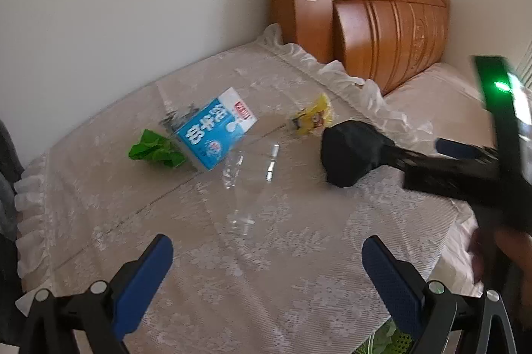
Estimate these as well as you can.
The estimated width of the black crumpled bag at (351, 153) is 3.0 inches.
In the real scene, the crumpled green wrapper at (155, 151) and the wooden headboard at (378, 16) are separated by 29.5 inches, point to point.
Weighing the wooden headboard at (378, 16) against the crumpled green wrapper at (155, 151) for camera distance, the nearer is the crumpled green wrapper.
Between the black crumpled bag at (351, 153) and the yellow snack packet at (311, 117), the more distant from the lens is the yellow snack packet.
